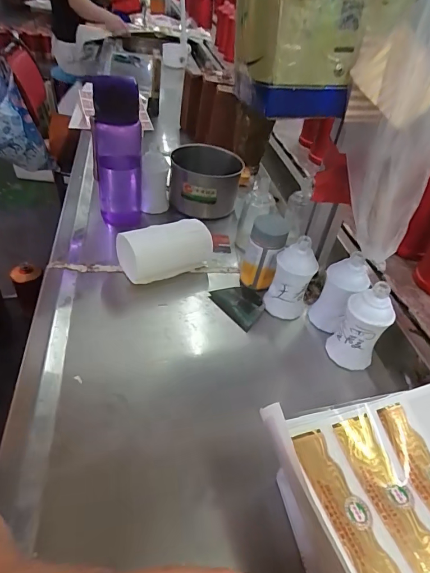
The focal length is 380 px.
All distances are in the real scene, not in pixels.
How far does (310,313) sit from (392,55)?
1.070 ft

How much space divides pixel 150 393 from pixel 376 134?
39.9 cm

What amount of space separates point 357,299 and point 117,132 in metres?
0.418

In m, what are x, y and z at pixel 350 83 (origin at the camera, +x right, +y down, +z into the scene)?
(0.133, -0.200, 0.371)

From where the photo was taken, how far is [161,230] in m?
0.573

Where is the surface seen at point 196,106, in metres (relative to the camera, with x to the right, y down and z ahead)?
(-0.052, -0.498, 1.042)

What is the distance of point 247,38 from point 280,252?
25.0cm

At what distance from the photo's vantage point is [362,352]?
48.4 centimetres

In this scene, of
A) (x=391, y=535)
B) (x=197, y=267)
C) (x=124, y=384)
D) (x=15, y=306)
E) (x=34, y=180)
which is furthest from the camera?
(x=34, y=180)

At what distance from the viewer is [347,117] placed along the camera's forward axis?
391 millimetres

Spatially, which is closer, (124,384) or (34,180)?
(124,384)

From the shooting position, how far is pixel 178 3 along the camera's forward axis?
7.202ft

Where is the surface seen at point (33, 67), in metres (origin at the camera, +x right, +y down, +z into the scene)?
(-0.668, -0.806, 1.385)

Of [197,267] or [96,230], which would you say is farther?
[96,230]

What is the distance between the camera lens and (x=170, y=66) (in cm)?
150.9

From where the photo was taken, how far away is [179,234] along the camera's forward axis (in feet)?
1.871

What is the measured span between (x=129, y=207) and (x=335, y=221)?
0.349 metres

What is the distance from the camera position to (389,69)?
347 mm

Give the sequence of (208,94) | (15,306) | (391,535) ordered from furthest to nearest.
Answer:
(15,306)
(208,94)
(391,535)

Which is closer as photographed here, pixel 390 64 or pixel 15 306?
pixel 390 64

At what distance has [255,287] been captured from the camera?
580 millimetres

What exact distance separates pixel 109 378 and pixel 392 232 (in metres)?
0.370

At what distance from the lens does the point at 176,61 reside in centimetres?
147.0
